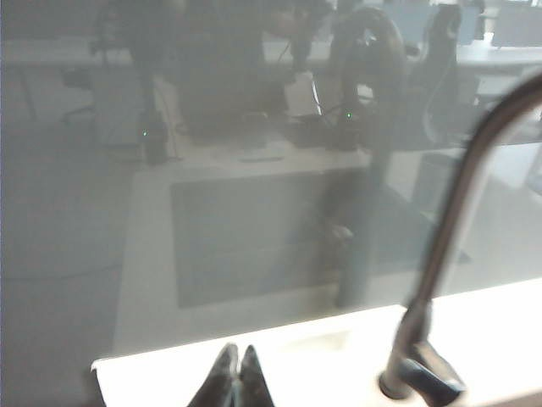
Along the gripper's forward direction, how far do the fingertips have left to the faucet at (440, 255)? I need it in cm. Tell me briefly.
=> I'd say 20.8 centimetres.
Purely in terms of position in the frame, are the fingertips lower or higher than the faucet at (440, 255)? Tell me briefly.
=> In the frame, the fingertips appear lower than the faucet at (440, 255).
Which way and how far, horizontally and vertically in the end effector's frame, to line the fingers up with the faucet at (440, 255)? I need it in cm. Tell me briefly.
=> Move 14.8 centimetres right and 12.2 centimetres down.
